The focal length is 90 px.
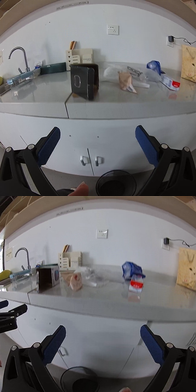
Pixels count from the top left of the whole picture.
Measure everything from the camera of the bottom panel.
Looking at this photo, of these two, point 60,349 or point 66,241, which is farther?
point 66,241

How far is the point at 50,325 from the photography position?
33.2 cm

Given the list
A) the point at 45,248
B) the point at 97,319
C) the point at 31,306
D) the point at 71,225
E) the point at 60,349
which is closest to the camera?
the point at 97,319

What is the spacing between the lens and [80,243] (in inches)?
29.19

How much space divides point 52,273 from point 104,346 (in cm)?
35.3

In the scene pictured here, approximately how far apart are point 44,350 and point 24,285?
49.4 centimetres

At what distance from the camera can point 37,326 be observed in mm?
365

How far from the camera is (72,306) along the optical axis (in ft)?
0.864

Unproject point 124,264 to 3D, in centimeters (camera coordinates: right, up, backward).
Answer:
(14.0, 16.1, -46.4)

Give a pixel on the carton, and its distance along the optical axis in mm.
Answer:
[136,284], 298 mm

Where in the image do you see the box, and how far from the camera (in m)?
(48,278), 0.312 m

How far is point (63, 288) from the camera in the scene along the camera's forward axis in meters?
0.318

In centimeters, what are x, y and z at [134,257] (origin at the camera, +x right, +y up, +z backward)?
(31.3, 31.9, -70.8)

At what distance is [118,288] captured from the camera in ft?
1.103

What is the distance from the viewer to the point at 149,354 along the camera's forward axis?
0.330 metres

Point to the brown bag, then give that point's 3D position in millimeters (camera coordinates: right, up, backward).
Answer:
[75, 281], at (-78, 44, -312)

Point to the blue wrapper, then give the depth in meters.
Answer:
(132, 270), 0.424 meters

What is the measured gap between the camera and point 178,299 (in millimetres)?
266

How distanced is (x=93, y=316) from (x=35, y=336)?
0.447m

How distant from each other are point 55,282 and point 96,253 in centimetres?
53.0

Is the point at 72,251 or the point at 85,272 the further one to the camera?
the point at 72,251
